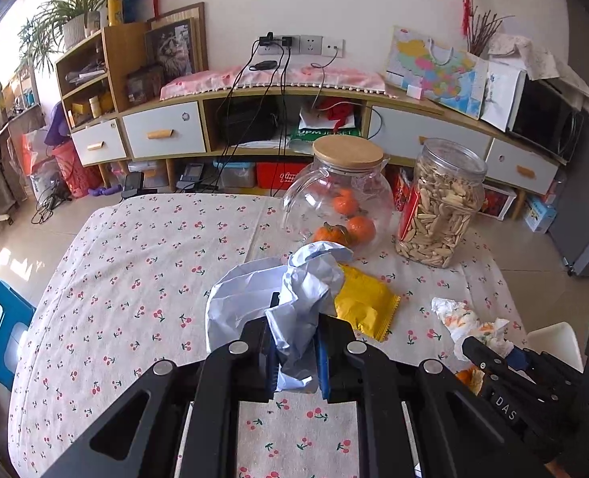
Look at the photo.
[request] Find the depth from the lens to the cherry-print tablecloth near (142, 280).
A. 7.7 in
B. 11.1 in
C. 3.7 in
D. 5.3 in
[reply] B. 11.1 in
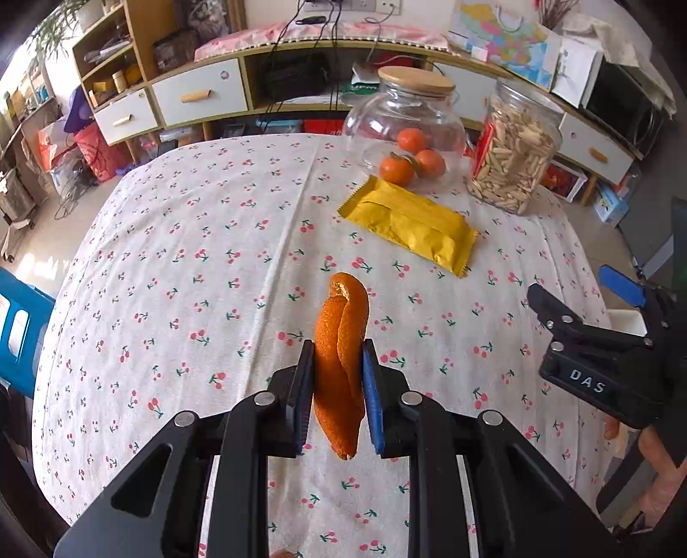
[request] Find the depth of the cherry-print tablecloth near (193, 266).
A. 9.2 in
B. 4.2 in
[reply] A. 9.2 in
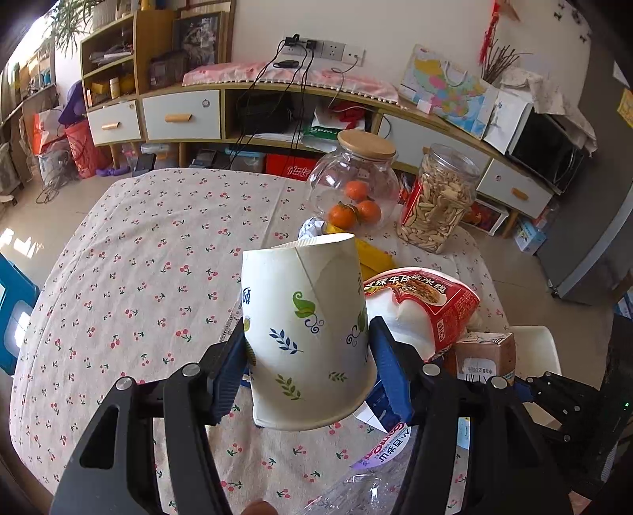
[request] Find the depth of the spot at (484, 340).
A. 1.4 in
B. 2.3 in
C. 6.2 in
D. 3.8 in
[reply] C. 6.2 in
